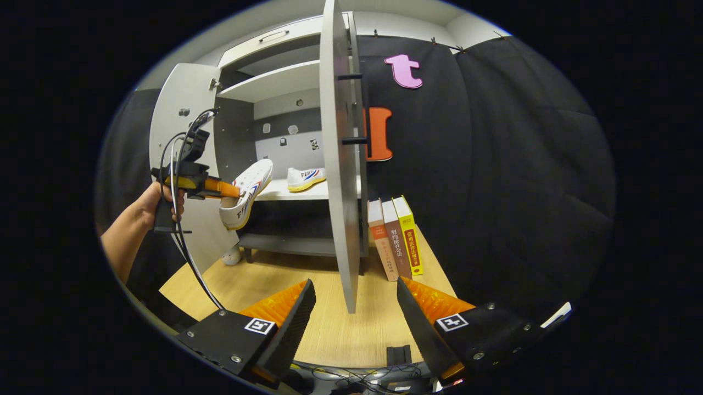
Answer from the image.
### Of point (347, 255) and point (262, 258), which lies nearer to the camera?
point (347, 255)

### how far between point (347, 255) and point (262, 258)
0.650m

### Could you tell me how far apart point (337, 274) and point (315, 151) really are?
0.566m

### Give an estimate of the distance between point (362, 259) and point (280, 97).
0.879m

